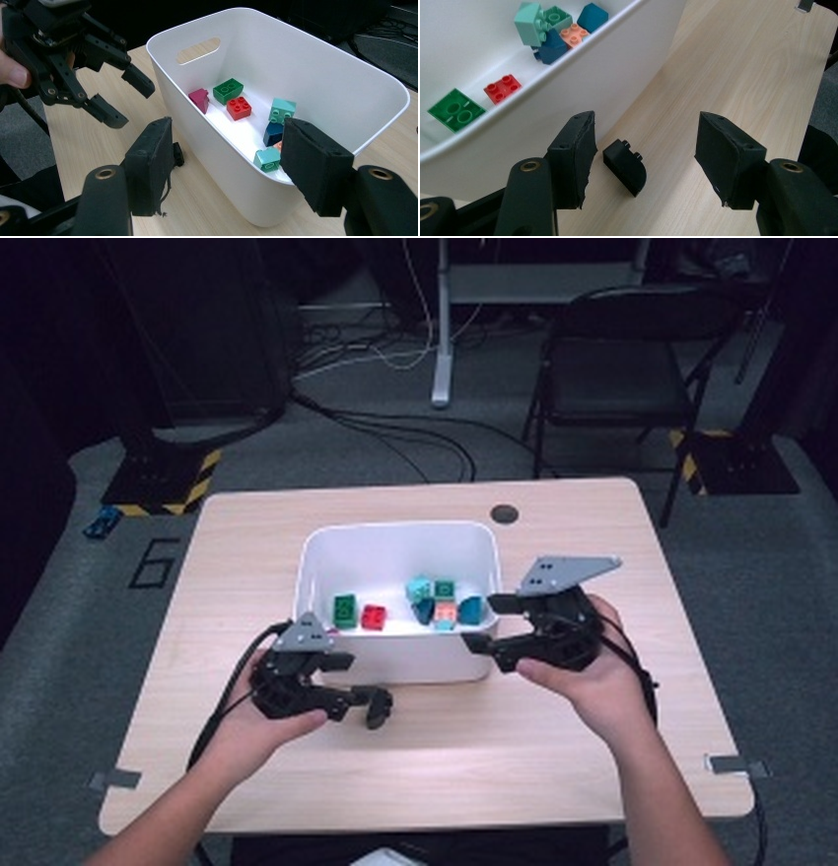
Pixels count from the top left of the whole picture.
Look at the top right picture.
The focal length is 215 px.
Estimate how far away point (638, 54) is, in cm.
16.1
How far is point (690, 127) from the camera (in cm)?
24.4
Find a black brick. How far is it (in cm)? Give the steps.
Location: (626, 165)
Edge pixels: (610, 145), (644, 184)
Size in the image = √((644 − 610)² + (184 − 145)²) = 52 px
Physical size ≈ 4.5 cm
Depth = focal length × physical size / size in the image = 215 × 4.5 / 52 = 18.6 cm
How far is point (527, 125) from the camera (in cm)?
8.5
